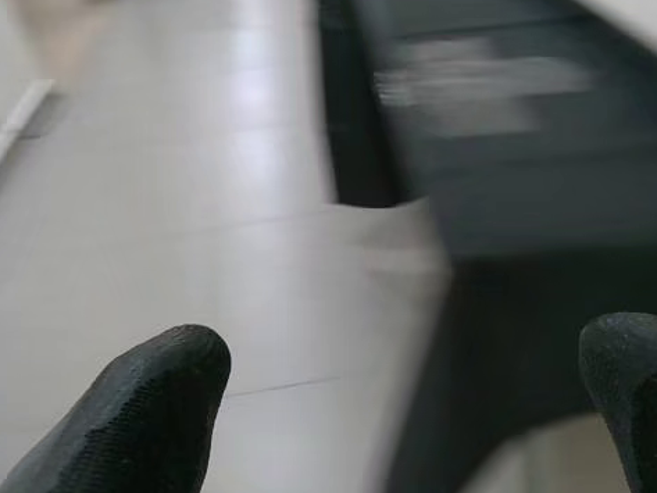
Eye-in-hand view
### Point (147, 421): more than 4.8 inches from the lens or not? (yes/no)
no

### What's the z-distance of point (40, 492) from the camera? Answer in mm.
60 millimeters

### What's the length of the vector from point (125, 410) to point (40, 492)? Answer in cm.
1.4 centimeters

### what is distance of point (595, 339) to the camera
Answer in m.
0.095 meters

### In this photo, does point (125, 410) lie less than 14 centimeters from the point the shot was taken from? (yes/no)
yes

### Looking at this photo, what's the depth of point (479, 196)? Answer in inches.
12.7 inches

